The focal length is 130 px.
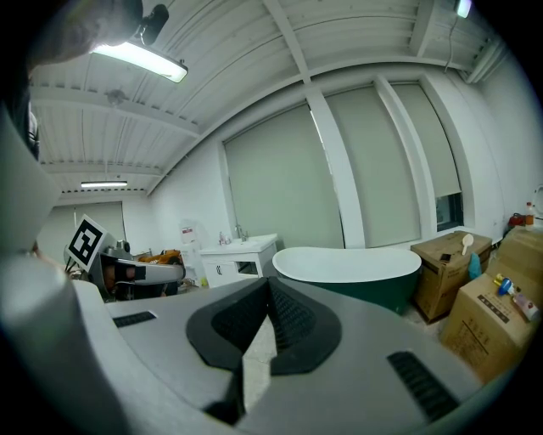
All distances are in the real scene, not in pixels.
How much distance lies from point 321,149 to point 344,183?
0.550m

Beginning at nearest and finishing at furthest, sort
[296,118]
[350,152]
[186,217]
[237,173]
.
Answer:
1. [350,152]
2. [296,118]
3. [237,173]
4. [186,217]

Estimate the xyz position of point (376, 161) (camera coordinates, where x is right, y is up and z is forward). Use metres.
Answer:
(1.244, 0.642, 1.226)

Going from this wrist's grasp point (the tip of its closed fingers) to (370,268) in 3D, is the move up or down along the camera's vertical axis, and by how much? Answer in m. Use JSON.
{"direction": "down", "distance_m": 0.499}

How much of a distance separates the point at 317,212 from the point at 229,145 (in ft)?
6.083

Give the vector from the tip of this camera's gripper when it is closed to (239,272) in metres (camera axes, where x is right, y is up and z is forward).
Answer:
(-0.360, -0.593, 1.236)

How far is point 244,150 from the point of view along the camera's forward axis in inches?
75.91

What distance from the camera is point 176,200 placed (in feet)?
8.496

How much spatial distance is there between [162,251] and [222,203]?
3096mm

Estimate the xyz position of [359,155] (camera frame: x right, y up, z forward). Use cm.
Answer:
(105.4, 72.3, 130.3)

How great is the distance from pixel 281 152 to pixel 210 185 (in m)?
1.307

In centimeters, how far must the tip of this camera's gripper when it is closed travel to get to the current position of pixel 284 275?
87.4

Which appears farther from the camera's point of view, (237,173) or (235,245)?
(237,173)

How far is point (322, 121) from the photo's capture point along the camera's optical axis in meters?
1.313

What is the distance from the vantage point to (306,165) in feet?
5.165

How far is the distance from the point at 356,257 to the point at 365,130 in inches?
60.35

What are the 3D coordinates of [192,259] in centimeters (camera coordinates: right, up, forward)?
(-143.8, -80.6, 201.4)

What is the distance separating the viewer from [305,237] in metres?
1.650

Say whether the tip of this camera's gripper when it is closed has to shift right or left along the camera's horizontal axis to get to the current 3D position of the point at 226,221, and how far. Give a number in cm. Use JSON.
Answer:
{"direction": "left", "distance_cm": 71.6}

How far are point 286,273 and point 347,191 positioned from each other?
3.521ft

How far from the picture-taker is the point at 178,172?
2.501 metres

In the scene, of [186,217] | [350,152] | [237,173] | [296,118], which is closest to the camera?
[350,152]

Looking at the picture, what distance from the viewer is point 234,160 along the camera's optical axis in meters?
2.021

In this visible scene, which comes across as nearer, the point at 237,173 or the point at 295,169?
the point at 295,169

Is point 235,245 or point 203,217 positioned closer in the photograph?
point 235,245

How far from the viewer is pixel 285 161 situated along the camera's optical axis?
1.683 m

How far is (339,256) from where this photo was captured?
4.062ft
